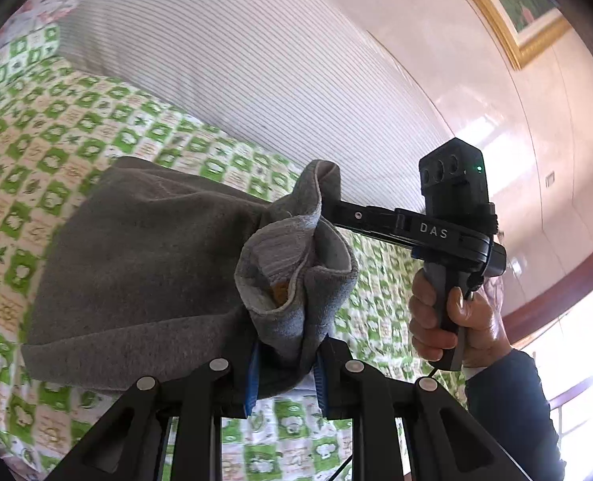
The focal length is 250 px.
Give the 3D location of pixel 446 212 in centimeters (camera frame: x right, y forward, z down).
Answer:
(11.6, 16.3, -2.3)

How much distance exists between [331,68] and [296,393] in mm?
545

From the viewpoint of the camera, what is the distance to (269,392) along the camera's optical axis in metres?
0.099

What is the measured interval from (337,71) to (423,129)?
283 millimetres

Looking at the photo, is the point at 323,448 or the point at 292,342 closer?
the point at 292,342

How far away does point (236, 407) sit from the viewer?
2.35 inches

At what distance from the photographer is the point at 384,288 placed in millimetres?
461

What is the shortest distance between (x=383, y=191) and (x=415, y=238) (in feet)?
1.788

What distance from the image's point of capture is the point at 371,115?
49.3 cm

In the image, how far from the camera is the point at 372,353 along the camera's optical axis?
1.077ft

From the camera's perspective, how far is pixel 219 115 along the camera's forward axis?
43.9 cm

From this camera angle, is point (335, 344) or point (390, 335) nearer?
point (335, 344)

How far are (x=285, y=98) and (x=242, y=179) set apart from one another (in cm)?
21.8

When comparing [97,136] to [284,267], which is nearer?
[284,267]

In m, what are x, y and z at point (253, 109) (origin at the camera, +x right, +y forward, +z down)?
(-0.084, 0.443, -0.268)

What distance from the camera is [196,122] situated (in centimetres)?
38.2

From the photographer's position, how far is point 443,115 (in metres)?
0.526

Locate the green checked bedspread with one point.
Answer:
(24, 154)
